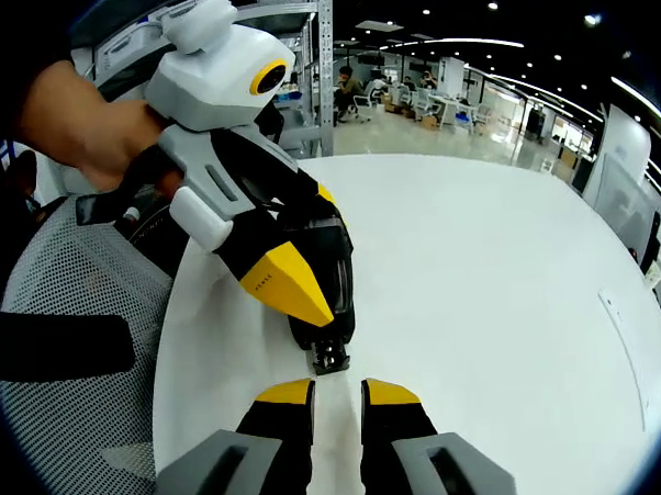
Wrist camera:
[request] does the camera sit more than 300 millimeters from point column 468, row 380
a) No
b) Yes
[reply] a
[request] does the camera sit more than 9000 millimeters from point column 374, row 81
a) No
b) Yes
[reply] a
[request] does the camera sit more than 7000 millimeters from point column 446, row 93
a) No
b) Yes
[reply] a
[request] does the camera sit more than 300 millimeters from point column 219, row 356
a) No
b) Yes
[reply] a
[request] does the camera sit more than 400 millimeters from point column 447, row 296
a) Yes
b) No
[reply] b
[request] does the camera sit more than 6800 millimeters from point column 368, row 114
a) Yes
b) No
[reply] b
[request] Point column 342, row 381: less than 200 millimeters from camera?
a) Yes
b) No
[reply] a
